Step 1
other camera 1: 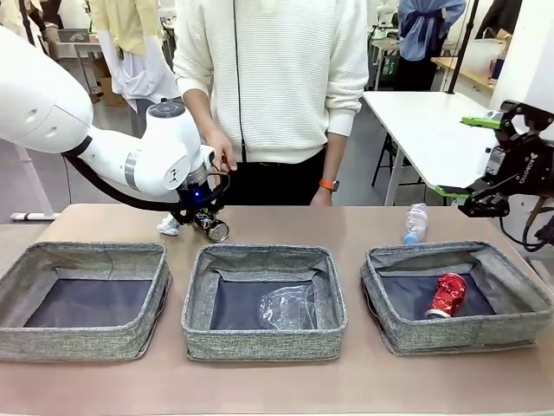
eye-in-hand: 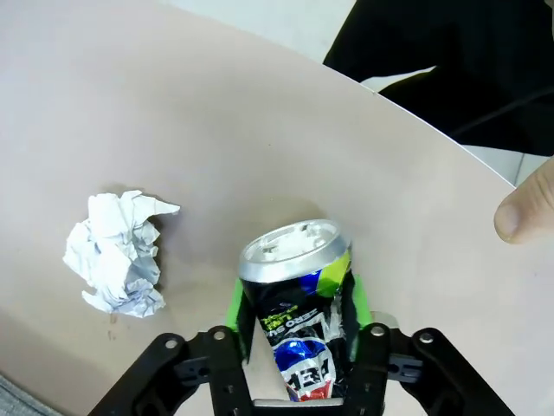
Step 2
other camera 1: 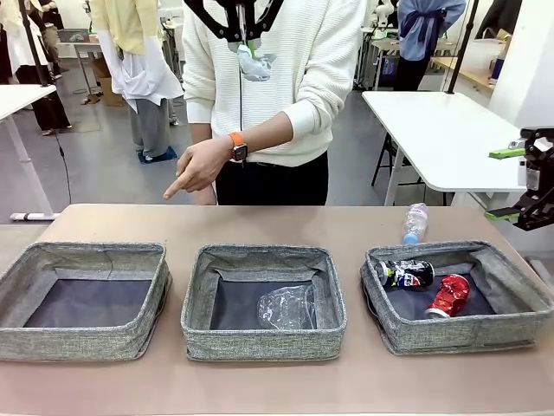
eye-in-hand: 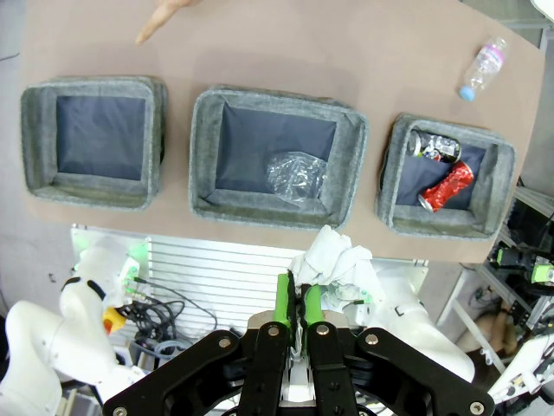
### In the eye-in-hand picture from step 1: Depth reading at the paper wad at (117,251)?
Around 4.8 inches

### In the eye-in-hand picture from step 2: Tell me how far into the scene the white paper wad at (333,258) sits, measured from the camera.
Around 5.9 inches

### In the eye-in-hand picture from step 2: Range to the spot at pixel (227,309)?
Around 35.8 inches

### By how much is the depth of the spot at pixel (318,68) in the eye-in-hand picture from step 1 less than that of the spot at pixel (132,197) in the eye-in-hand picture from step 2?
16.0 inches

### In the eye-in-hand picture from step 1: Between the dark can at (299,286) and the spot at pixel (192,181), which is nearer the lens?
The dark can at (299,286)

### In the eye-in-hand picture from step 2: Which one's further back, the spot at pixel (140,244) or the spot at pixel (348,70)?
The spot at pixel (140,244)

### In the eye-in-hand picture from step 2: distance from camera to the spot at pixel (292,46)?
Around 19.6 inches

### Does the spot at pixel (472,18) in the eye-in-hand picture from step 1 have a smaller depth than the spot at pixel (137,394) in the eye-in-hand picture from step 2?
No

